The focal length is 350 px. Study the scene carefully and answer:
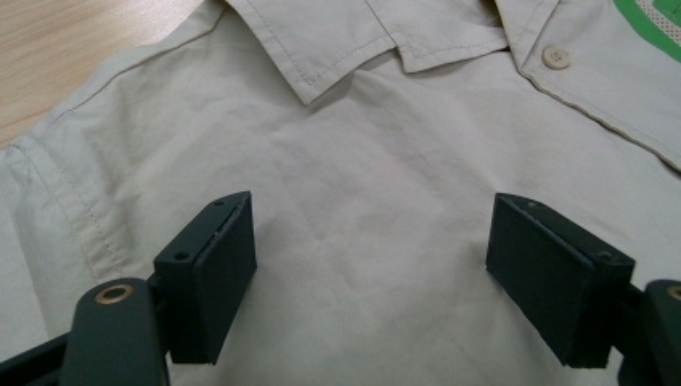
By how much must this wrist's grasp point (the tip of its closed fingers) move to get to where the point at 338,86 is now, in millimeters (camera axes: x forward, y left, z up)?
(14, 10, 46)

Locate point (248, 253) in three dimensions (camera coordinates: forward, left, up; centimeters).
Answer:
(8.7, 2.3, -1.5)

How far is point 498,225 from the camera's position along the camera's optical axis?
8.2cm

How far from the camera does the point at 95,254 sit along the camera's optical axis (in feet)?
0.310

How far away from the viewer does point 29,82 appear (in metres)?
0.142

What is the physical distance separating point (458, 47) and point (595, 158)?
0.063 metres

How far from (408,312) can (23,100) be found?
16.5cm

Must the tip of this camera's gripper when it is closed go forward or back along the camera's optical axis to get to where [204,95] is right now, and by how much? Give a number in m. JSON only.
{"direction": "forward", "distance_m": 0.019}

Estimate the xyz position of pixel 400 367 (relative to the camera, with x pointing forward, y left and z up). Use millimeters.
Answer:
(84, -15, -42)

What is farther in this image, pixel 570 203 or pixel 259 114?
pixel 259 114

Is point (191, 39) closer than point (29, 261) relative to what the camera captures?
No

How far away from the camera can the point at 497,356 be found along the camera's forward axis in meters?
0.085

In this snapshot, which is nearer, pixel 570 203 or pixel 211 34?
pixel 570 203

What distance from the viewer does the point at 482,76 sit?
0.428ft

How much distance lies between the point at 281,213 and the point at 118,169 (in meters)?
0.055

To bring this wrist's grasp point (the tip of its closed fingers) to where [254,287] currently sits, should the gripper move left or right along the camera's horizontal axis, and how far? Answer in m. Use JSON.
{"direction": "left", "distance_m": 0.033}

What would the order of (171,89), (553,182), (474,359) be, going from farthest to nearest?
(171,89), (553,182), (474,359)

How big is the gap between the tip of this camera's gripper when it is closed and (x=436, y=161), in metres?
0.029

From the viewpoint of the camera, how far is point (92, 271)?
0.092 m

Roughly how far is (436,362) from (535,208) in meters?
0.044

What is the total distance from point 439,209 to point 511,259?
32 millimetres

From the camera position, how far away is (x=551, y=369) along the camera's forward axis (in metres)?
0.084

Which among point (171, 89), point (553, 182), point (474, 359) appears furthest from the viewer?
point (171, 89)

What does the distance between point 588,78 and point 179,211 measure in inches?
6.02

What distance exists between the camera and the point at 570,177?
0.348 feet

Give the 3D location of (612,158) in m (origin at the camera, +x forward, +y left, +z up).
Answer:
(0.108, -0.085, 0.011)

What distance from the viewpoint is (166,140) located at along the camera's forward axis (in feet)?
0.397
